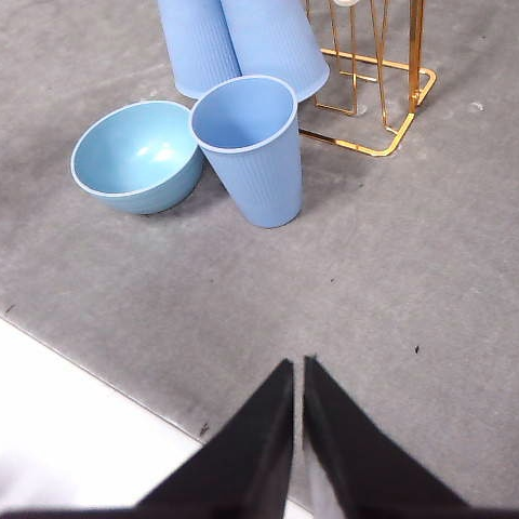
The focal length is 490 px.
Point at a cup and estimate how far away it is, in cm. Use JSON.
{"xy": [249, 150], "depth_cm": 33.6}
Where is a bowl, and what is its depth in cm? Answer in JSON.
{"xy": [136, 157], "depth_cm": 48.8}
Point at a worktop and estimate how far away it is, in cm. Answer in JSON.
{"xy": [482, 280], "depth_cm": 37.1}
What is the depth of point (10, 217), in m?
0.497
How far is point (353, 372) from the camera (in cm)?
34.8
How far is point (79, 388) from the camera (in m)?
0.379
